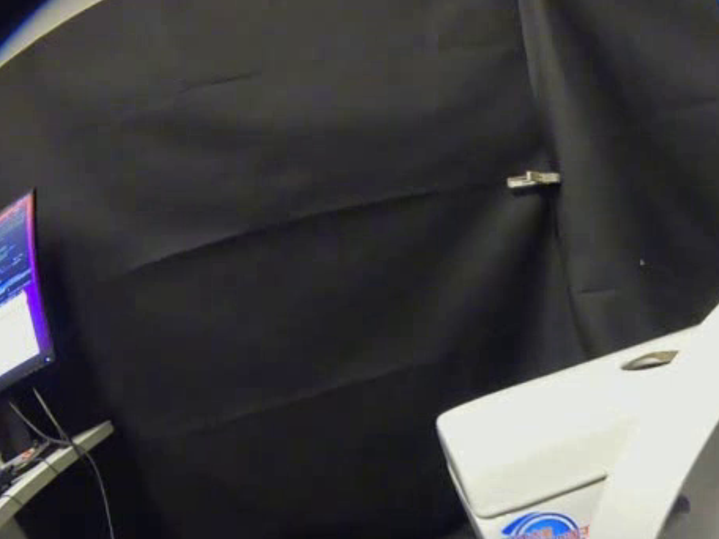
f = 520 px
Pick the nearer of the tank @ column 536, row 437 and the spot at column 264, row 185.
tank @ column 536, row 437

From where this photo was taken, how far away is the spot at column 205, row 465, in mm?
1111

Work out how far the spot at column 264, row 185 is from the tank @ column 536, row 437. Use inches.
38.8

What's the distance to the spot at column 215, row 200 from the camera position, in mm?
1139

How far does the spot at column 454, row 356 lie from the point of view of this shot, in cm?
110.0

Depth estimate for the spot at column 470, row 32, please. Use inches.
46.5

